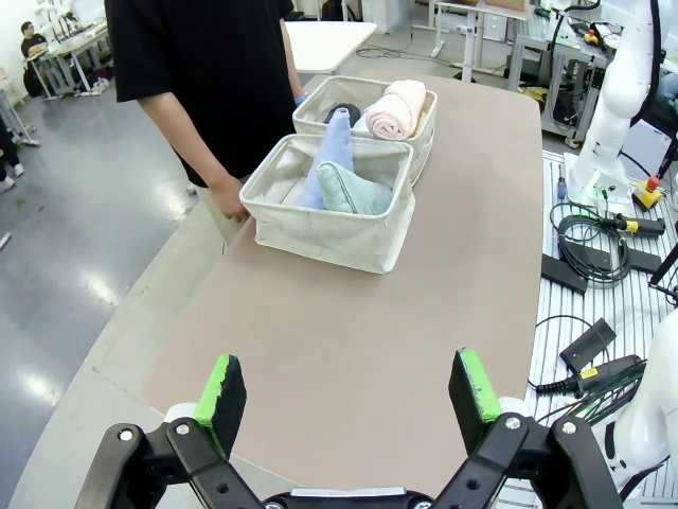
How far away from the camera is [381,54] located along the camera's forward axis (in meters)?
3.60

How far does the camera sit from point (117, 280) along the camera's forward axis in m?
1.95

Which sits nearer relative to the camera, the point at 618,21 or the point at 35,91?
the point at 618,21

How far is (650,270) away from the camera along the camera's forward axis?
0.77m

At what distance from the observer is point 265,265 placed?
2.360 ft

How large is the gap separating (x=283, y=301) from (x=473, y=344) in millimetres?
331

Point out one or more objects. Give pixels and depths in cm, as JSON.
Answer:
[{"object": "counter", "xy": [349, 339], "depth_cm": 61.2}]

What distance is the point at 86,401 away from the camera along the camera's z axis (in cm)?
146.1

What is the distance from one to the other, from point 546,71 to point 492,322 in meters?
2.94

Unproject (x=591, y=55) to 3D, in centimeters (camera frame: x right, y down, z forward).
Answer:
(159.9, -128.1, 178.8)

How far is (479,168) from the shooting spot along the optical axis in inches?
33.03

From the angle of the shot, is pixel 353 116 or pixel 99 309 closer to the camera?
pixel 353 116

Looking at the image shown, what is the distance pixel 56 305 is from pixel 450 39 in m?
4.60

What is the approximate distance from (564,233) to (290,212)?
2.322 ft

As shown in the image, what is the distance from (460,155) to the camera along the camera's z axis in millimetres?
871

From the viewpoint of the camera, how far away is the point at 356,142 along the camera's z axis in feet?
2.41

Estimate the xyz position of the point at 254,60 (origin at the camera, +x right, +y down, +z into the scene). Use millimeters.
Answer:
(-187, -447, 774)
